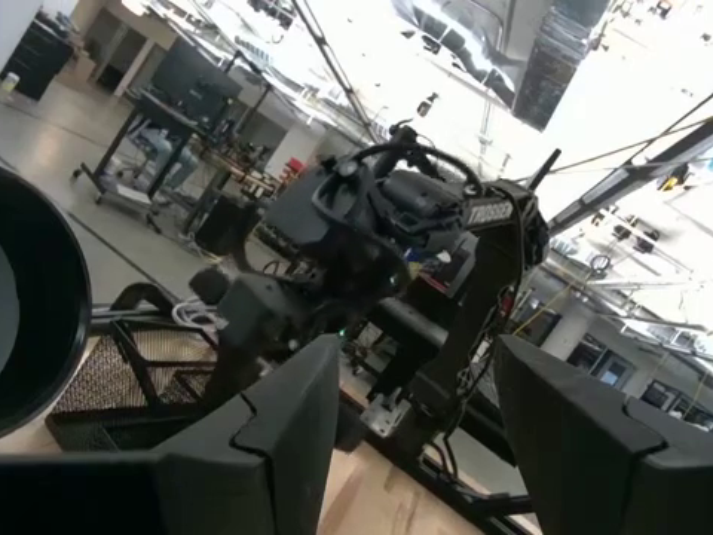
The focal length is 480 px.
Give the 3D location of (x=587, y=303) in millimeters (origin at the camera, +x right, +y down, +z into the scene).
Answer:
(2195, 346, 4464)

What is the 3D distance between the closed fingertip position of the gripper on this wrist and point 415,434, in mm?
705

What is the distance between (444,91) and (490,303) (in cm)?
424.5

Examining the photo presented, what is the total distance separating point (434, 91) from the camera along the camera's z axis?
14.735 feet

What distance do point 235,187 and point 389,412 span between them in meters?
3.809

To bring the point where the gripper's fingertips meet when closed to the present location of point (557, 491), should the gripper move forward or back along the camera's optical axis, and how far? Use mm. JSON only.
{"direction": "back", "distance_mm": 33}

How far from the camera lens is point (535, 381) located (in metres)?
0.083

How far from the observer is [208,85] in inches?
161.88

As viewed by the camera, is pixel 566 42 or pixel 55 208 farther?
pixel 566 42

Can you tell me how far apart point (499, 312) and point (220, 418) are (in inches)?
24.59

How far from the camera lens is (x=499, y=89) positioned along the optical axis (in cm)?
393.2

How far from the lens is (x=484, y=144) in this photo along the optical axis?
14.740 ft

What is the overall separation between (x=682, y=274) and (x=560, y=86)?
7.072 feet

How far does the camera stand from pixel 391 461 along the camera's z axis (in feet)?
2.467

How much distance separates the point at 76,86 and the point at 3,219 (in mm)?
5455

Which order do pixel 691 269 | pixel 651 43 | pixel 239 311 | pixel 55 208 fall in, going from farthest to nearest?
pixel 691 269
pixel 651 43
pixel 239 311
pixel 55 208

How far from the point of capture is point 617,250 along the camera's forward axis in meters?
4.321

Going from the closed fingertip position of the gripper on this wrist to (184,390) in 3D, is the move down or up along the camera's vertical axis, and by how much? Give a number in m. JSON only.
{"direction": "down", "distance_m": 0.101}

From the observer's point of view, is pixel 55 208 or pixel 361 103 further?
pixel 361 103

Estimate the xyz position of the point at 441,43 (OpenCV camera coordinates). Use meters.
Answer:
(0.712, -1.857, 3.973)

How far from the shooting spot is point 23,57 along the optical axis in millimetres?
4476

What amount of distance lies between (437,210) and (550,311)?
4553 millimetres

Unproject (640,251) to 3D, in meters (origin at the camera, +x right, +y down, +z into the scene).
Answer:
(2.594, -0.142, 4.258)

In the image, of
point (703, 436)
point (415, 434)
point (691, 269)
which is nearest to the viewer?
point (703, 436)

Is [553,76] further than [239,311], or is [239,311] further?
[553,76]

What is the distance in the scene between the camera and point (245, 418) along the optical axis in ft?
0.219

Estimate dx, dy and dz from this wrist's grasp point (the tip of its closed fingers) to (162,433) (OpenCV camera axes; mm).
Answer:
(-188, 129, 326)
